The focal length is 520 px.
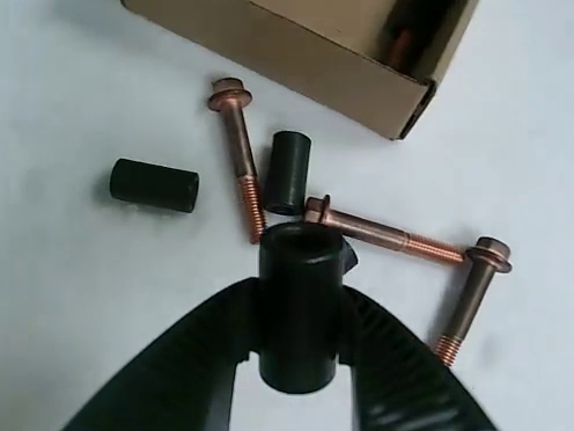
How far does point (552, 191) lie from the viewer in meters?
0.240

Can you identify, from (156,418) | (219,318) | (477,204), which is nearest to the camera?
(156,418)

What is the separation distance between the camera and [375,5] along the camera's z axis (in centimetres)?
25.7

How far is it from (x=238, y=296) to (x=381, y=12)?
0.608ft

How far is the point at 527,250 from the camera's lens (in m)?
0.233

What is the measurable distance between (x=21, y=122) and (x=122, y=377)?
7.00 inches

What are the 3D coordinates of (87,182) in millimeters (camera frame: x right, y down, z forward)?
(-86, -14, 230)

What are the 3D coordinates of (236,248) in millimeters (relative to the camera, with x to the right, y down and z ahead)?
(-22, 14, 226)

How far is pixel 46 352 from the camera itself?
21.3 cm

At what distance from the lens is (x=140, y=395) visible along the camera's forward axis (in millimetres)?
92

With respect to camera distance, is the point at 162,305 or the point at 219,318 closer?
the point at 219,318

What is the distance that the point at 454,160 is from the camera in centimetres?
24.1

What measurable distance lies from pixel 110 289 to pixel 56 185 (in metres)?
0.051

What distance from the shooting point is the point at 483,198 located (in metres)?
0.238

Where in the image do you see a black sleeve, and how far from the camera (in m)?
(300, 280), 0.116 m

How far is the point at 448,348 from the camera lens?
0.212 m

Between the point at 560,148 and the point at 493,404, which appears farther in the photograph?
the point at 560,148

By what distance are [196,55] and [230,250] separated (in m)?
0.094
